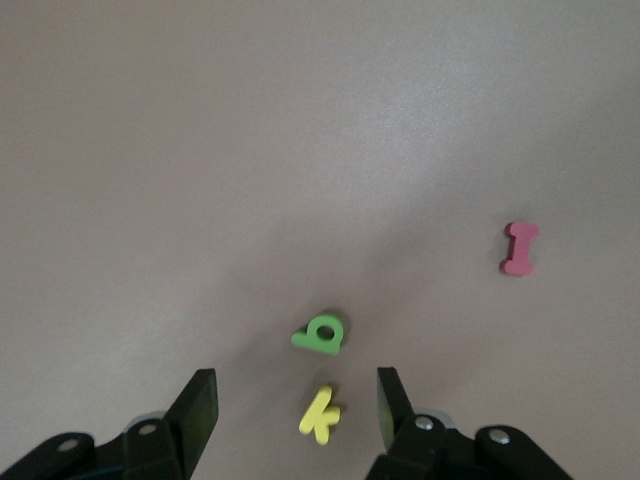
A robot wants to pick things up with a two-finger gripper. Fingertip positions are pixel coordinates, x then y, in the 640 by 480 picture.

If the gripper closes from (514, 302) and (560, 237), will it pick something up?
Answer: No

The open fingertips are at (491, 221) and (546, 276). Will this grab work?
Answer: No

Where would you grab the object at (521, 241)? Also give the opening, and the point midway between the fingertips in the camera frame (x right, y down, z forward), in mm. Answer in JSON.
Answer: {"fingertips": [[470, 255], [562, 241]], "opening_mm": 56, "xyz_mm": [120, 4, 238]}

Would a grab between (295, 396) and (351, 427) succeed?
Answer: Yes

